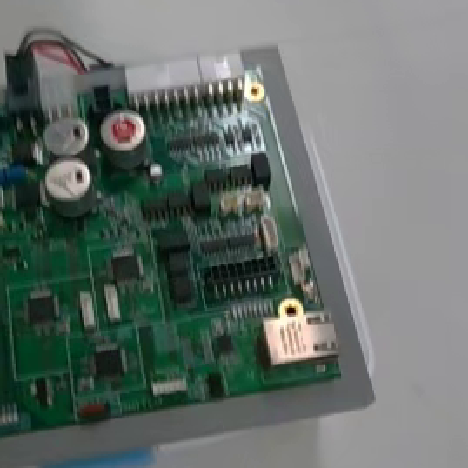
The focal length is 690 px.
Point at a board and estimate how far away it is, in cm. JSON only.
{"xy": [207, 265], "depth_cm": 26.2}
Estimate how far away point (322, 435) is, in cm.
38.2
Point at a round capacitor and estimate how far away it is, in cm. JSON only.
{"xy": [68, 187], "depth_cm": 25.9}
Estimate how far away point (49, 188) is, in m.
0.26
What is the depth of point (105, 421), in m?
0.24
